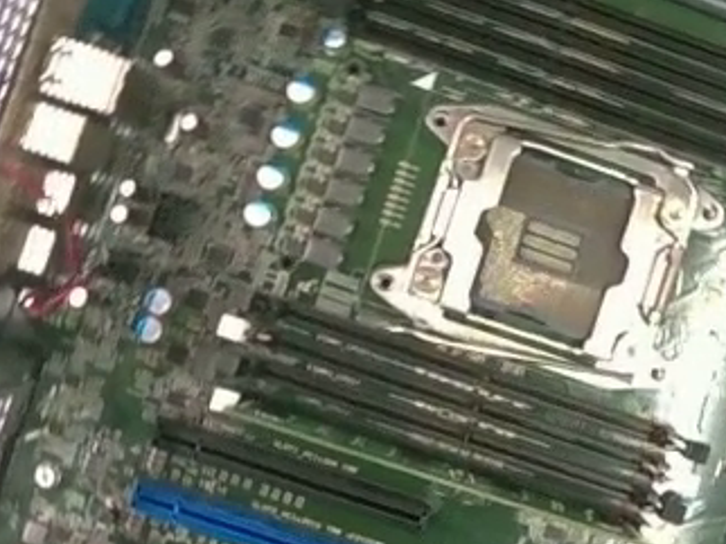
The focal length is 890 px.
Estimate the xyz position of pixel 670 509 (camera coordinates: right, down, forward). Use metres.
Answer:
(0.096, 0.074, 0.268)

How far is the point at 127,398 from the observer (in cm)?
29.6

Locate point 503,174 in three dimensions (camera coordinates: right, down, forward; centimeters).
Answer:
(4.6, -3.1, 28.3)

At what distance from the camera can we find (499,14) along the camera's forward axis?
0.29m

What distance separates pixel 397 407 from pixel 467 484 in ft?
0.11

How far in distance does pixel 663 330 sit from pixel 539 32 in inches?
4.18

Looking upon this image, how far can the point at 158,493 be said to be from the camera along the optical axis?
28.5 centimetres

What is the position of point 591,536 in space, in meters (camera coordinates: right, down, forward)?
(0.075, 0.087, 0.286)

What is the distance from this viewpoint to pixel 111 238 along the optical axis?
0.970 ft

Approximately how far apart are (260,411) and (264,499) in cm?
3.0

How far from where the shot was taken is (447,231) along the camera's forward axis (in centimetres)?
28.4

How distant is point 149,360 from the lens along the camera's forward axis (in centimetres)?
29.6

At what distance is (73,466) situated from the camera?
297 mm

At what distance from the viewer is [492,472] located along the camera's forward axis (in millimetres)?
287

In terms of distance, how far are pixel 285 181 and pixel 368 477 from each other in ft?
0.33

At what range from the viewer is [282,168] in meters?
0.29

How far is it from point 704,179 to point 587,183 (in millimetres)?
40

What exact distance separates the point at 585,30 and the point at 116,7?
15.1 centimetres
